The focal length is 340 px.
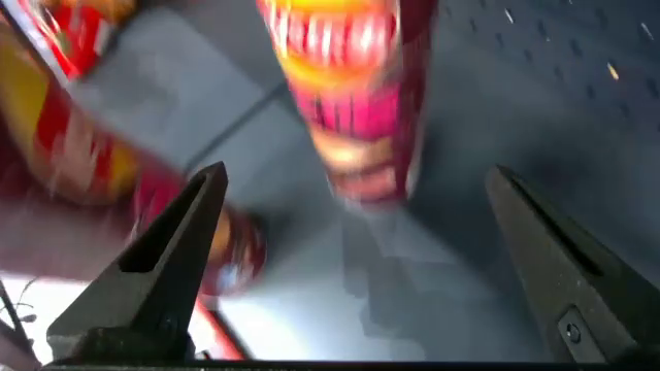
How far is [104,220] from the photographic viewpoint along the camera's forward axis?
0.122 metres

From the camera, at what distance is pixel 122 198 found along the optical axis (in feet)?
0.416

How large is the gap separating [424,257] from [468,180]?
0.063 meters

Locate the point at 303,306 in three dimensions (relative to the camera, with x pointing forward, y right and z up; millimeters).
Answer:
(218, -16, -77)

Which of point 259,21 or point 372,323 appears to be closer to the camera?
point 372,323

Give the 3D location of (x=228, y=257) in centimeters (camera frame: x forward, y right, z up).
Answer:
(19.0, -5.6, -3.9)

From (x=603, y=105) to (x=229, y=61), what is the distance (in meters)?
0.297

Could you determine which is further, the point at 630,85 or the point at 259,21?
the point at 259,21

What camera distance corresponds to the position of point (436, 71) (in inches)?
10.68

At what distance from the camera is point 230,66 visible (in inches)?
12.05

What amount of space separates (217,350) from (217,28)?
284 millimetres

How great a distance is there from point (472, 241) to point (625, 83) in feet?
0.459

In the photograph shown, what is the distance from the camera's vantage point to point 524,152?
239 millimetres

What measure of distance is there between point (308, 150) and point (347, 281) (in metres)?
0.102

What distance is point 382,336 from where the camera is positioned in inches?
8.07

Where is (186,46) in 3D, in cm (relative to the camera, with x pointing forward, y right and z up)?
(32.4, -13.7, 13.4)

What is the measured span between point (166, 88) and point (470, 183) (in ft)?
0.883

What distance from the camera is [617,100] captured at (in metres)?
0.227

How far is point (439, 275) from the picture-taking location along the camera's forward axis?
8.45 inches

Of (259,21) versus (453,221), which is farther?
(259,21)

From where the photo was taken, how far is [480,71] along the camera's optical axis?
267mm
